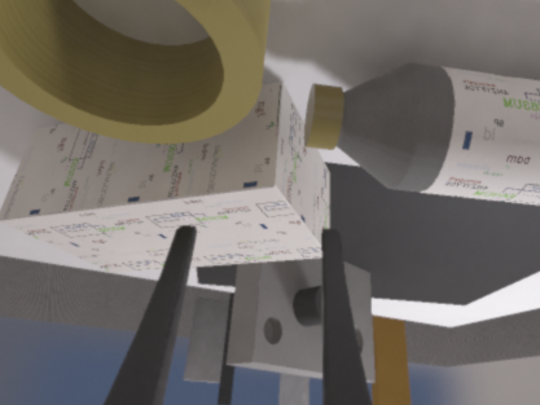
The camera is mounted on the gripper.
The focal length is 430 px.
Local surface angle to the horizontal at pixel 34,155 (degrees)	90
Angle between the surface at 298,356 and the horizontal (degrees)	90
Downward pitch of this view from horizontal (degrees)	26
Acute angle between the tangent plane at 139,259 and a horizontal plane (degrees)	0
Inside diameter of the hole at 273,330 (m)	0.02
